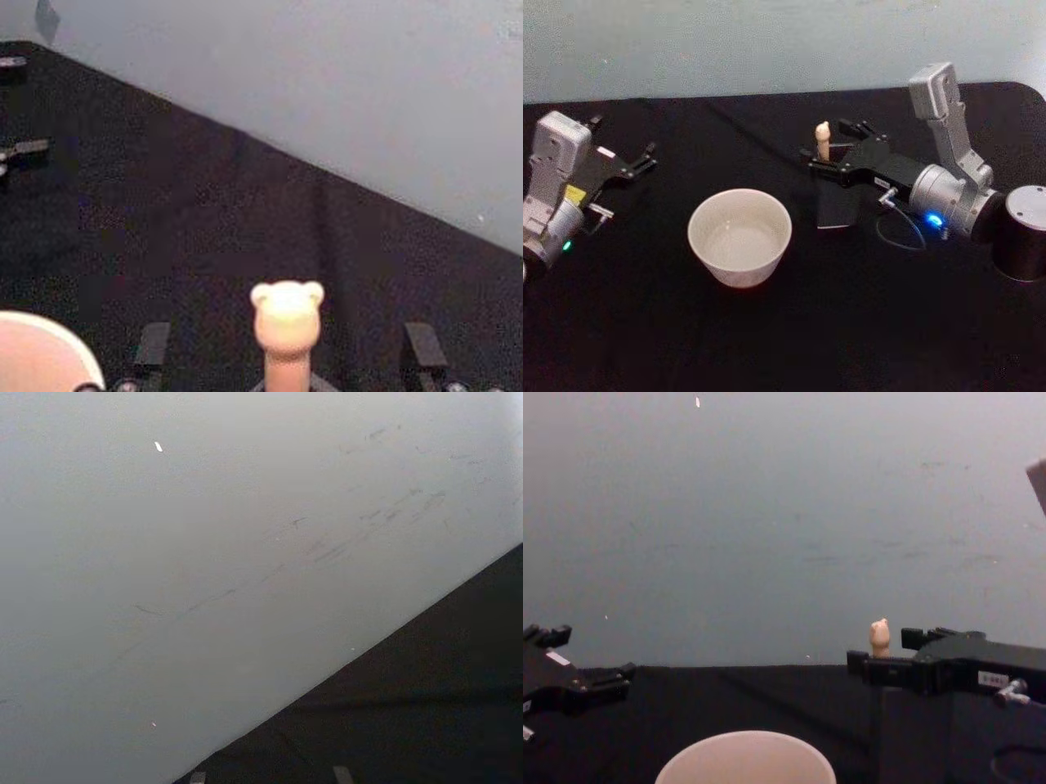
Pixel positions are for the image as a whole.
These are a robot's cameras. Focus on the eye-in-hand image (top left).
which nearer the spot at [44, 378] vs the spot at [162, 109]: spot at [44, 378]
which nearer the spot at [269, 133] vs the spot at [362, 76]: spot at [362, 76]
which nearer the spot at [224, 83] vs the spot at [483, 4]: spot at [483, 4]
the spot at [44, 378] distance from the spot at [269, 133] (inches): 13.6
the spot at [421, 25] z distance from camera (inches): 16.2
